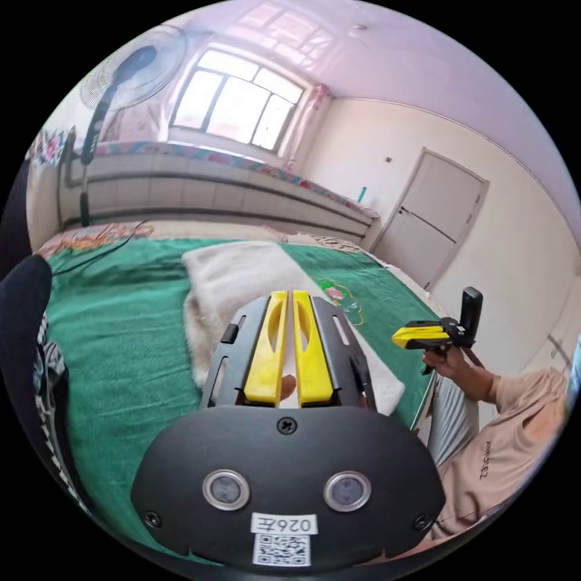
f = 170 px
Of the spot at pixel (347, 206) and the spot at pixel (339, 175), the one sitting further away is the spot at pixel (339, 175).
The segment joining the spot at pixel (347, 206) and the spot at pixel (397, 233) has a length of 101.1 cm.
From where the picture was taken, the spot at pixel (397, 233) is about 225.7 cm away.
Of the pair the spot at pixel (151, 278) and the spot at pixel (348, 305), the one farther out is the spot at pixel (348, 305).
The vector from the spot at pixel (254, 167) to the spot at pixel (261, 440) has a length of 144.6 cm.
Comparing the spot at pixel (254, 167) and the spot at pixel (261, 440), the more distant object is the spot at pixel (254, 167).
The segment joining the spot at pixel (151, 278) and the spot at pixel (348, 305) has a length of 58.5 cm.
